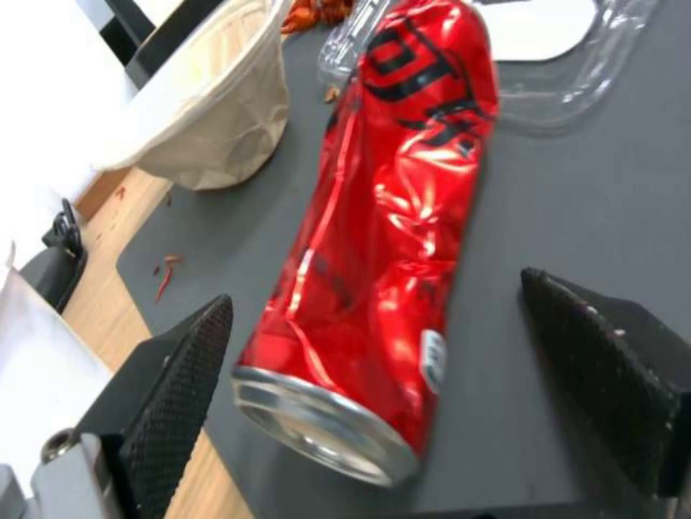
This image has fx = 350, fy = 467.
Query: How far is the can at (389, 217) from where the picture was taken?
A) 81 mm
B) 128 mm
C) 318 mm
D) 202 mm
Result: B)
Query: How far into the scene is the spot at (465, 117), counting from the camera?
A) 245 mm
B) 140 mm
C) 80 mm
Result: B)
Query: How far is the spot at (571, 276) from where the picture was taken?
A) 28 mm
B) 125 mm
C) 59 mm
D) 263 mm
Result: B)
